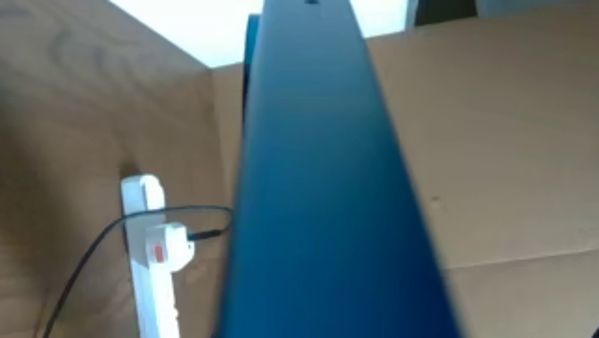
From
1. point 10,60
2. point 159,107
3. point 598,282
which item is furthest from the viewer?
point 598,282

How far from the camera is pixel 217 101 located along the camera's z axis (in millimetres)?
1089

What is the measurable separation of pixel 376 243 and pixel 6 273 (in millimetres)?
440

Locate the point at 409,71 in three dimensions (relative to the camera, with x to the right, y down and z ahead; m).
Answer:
(0.188, -0.166, 1.035)

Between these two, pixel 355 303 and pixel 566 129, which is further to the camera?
pixel 566 129

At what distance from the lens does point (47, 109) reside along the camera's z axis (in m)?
0.528

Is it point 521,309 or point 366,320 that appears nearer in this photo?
point 366,320

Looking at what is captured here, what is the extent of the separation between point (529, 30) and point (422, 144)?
256 mm

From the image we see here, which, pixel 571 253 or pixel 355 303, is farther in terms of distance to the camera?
pixel 571 253

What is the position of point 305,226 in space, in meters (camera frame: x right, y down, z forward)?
(0.001, 0.007, 0.069)

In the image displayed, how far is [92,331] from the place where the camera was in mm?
554

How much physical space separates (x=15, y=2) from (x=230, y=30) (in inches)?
16.79

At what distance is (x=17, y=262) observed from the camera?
45.6 centimetres

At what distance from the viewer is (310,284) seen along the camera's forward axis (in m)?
0.062

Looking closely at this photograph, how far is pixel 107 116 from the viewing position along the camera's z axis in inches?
25.50

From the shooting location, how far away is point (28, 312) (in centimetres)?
46.1

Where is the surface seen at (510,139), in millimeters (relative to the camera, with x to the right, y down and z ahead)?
(344, -49, 994)

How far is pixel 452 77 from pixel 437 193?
19.6 cm

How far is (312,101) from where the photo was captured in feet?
0.310

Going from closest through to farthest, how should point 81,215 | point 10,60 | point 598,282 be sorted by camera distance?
point 10,60 < point 81,215 < point 598,282

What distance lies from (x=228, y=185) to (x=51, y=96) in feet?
1.893

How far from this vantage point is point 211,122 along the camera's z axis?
1064 mm

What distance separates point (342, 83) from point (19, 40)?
0.475 metres
